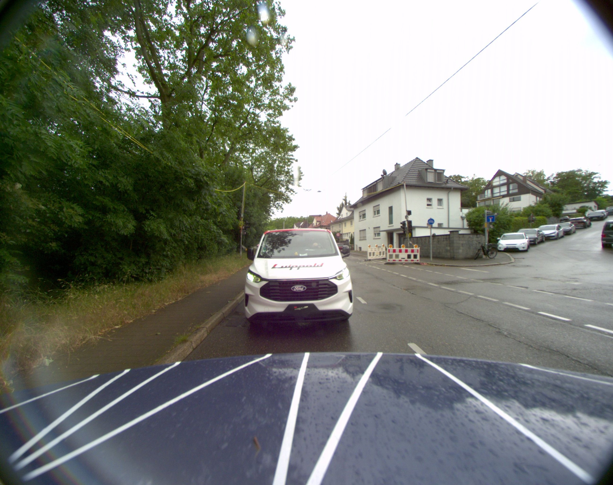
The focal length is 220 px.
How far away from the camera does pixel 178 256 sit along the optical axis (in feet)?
29.6

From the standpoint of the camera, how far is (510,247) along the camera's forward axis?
17238 mm

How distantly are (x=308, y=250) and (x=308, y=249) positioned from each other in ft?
0.25

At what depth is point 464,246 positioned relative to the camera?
1421 centimetres

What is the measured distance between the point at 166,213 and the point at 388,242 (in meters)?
24.5

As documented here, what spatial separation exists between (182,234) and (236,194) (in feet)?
38.6

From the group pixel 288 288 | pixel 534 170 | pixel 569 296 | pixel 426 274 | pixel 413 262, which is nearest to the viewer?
pixel 288 288

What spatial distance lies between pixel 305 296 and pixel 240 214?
13.5 m

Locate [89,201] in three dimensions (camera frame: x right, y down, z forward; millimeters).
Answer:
(-4904, -969, 4847)

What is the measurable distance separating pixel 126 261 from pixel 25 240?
2424 millimetres

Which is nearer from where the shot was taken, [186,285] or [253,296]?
[253,296]

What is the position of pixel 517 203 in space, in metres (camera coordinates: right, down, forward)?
(47.38, -9.37, 48.57)

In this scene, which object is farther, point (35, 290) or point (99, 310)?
point (35, 290)

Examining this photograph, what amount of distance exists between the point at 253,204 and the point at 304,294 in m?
15.6

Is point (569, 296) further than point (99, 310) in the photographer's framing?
Yes

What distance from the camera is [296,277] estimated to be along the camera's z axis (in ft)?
11.9

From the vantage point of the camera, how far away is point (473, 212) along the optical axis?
842 inches

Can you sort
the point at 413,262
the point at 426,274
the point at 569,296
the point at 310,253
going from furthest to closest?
1. the point at 413,262
2. the point at 426,274
3. the point at 569,296
4. the point at 310,253

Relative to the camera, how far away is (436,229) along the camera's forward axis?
20.8m

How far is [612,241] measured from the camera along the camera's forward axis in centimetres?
1555

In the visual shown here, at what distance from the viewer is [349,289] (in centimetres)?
378

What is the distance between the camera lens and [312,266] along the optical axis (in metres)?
3.95

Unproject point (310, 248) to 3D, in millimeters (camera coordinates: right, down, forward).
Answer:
(77, 97, 5425)
